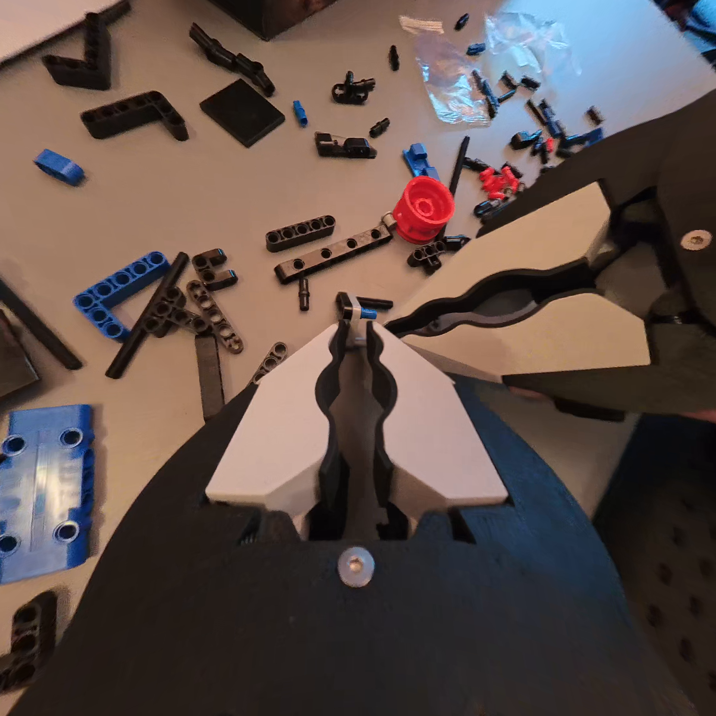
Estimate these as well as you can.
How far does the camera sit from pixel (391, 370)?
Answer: ~10.0 centimeters.
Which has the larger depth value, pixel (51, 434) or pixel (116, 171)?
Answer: Pixel (116, 171).
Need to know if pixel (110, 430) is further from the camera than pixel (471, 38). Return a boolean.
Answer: False
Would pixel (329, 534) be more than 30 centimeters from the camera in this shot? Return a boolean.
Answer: False
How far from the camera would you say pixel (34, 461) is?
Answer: ~10.6 centimeters.
